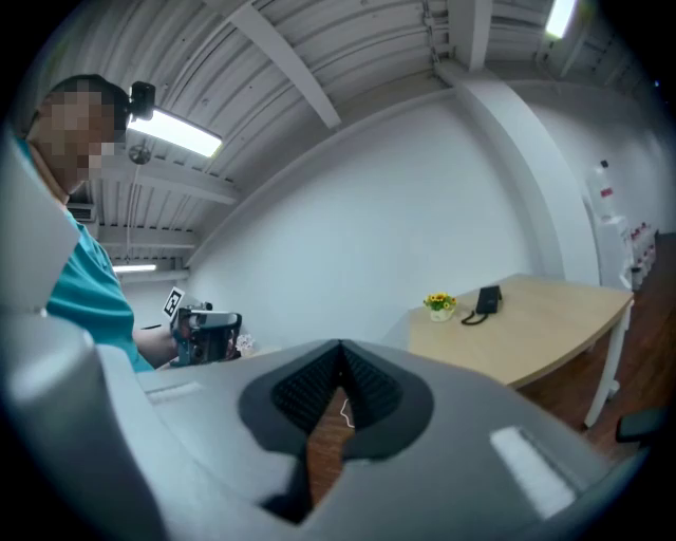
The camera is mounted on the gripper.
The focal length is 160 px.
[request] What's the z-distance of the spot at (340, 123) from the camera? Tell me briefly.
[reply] Around 118.3 centimeters.
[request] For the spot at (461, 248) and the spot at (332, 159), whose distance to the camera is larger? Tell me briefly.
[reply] The more distant is the spot at (332, 159).
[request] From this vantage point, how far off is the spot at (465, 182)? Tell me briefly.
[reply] Looks like 95.9 centimeters.
